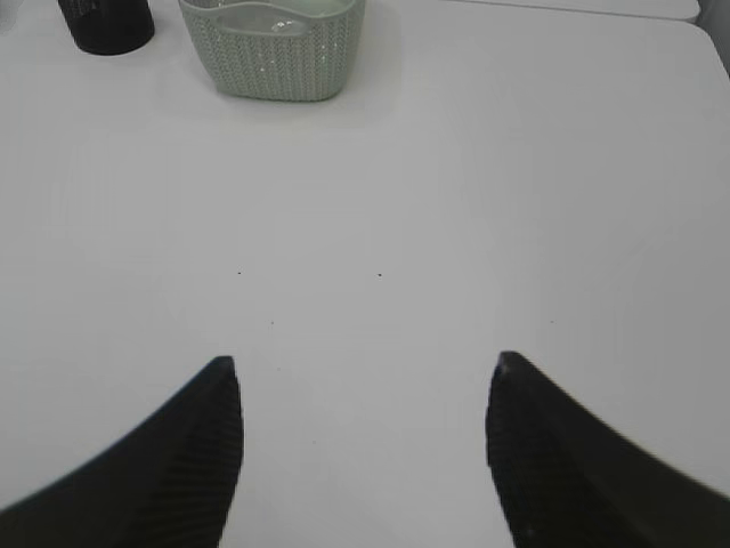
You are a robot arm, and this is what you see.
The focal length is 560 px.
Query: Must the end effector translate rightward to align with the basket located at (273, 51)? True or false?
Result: false
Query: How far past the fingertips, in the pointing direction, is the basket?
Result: 39.3 cm
